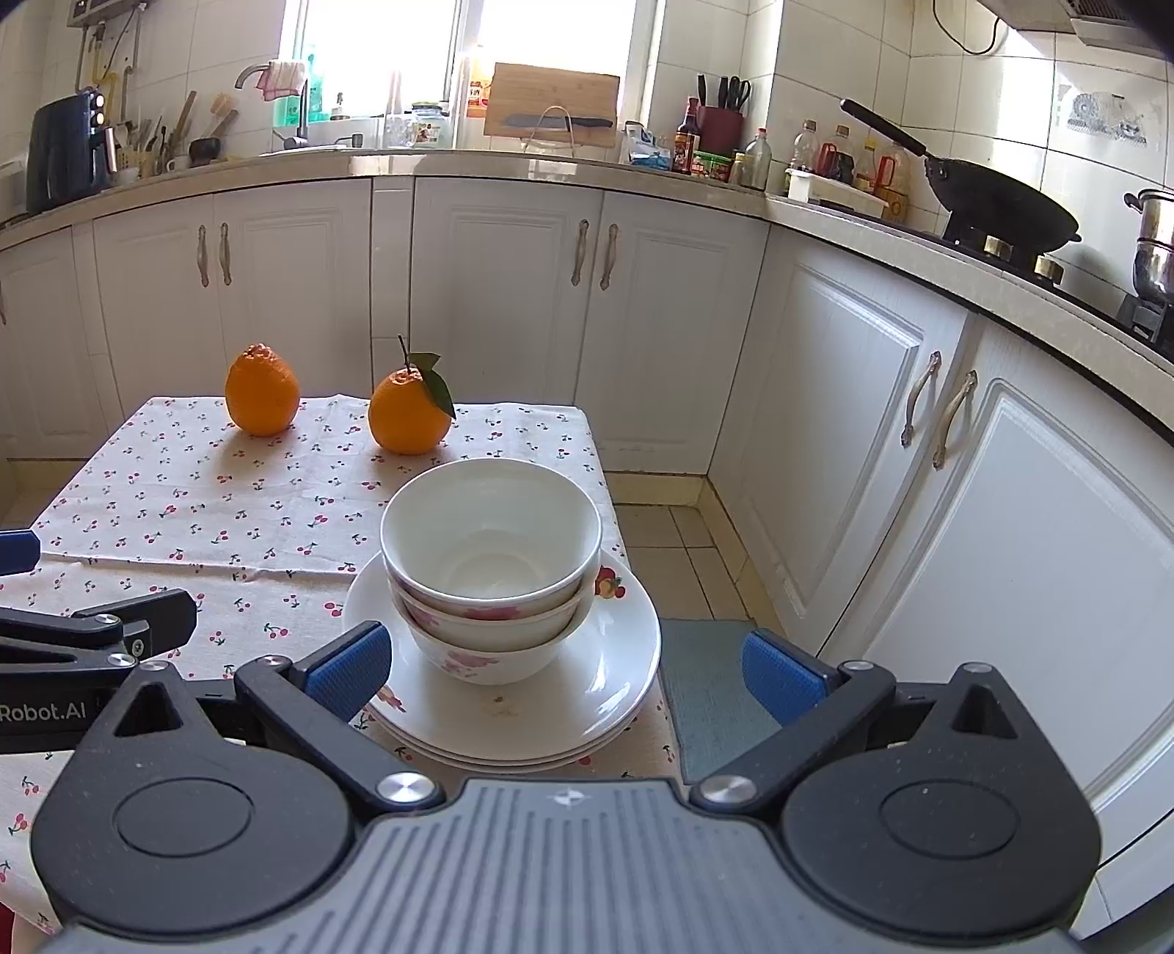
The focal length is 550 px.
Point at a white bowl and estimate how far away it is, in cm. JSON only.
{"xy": [491, 538], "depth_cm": 30.3}
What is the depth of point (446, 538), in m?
0.29
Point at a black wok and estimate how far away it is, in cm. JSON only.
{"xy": [988, 200], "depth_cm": 57.7}
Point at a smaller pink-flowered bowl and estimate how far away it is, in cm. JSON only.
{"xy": [462, 664], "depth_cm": 26.1}
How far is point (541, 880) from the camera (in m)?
0.04
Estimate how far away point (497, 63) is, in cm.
114.6
